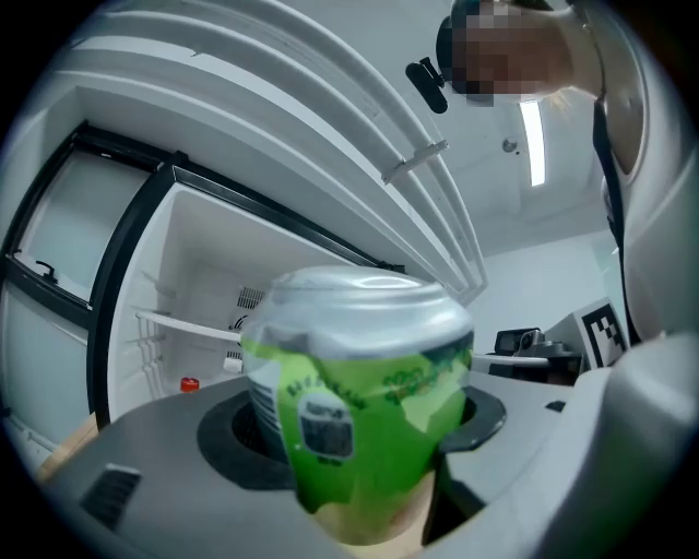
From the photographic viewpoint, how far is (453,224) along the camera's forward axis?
251.1cm

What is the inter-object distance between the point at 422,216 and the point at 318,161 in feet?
2.684

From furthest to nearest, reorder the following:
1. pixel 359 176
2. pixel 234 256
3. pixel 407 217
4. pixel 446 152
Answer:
1. pixel 446 152
2. pixel 407 217
3. pixel 359 176
4. pixel 234 256

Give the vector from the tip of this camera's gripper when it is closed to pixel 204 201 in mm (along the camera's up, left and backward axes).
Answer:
(151, 186, -39)

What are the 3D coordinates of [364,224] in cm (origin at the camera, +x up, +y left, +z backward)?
(36.9, -8.5, -103.3)

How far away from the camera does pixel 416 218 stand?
1244 millimetres

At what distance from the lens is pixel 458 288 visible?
2421 mm

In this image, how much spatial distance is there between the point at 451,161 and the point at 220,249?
2538 millimetres

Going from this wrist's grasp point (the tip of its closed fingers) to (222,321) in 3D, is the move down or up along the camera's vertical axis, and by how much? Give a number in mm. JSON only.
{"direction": "down", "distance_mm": 32}

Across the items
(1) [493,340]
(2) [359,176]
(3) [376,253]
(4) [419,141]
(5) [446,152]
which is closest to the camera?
(4) [419,141]

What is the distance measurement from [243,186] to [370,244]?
93.2 cm

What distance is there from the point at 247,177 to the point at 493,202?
324.7 cm

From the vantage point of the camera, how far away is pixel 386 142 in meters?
0.688

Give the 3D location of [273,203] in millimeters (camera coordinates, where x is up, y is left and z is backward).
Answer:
(465, 463, -879)

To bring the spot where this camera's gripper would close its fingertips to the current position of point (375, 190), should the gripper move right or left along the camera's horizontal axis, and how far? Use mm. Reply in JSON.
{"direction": "right", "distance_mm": 152}

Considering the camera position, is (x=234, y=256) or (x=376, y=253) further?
(x=376, y=253)

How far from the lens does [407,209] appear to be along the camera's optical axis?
45.65 inches

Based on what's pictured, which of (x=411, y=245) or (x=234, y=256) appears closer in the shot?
(x=234, y=256)

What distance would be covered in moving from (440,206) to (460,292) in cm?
144.2

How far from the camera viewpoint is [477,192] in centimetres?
197.0

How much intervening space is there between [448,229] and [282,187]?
1293mm

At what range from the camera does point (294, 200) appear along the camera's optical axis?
86.5 cm

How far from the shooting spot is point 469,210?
231.6 centimetres

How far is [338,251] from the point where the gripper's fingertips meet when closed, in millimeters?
1143

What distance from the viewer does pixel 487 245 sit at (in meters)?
2.340

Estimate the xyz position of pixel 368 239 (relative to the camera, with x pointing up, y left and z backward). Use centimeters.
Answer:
(30.7, -12.9, -118.8)

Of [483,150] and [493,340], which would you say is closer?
[483,150]
